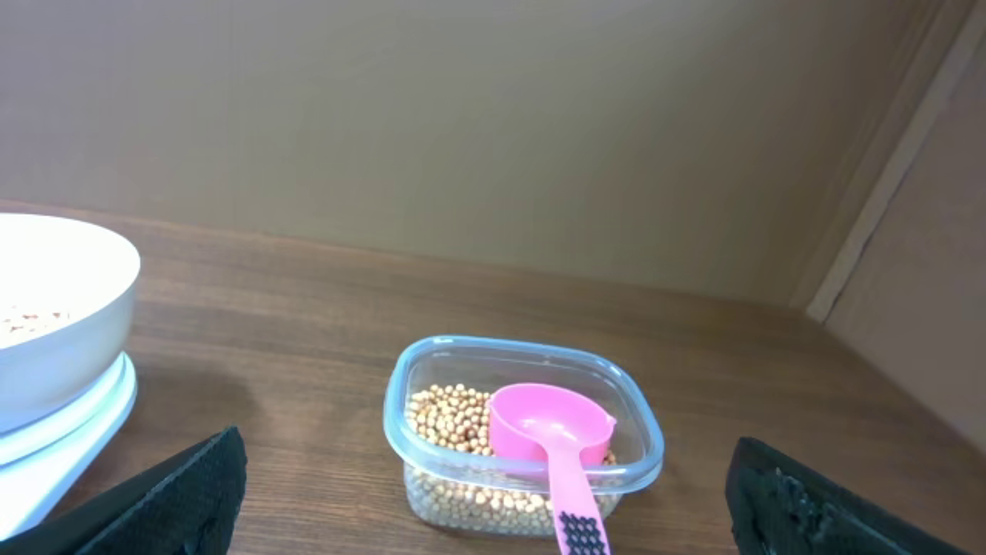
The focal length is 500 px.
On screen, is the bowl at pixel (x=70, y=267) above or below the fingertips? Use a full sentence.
In the photo, the bowl at pixel (x=70, y=267) is above the fingertips.
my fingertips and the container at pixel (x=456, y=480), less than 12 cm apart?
Nope.
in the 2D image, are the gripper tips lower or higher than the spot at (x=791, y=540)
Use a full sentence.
The gripper tips are higher in the 2D image.
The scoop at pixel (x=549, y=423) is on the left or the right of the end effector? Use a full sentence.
From the hand's current position, the scoop at pixel (x=549, y=423) is to the right.
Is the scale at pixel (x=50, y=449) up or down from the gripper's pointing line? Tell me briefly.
Move down.
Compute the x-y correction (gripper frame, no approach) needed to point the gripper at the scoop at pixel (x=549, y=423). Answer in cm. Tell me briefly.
You'd move 3.8 cm right and 14.8 cm down.
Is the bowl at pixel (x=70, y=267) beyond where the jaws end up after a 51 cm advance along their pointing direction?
Nope.
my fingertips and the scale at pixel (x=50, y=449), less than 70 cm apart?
Yep.
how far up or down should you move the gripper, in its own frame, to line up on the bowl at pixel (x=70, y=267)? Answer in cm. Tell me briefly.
Shift 6.0 cm down.
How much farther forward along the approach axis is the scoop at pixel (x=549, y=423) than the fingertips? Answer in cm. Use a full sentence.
Counting only the direction the gripper points, the scoop at pixel (x=549, y=423) is ahead of the jaw tips by 18.2 cm.
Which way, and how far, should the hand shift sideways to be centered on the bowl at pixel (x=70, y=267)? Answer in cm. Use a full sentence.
The off-center distance of the bowl at pixel (x=70, y=267) from the gripper centerline is 28.1 cm left.
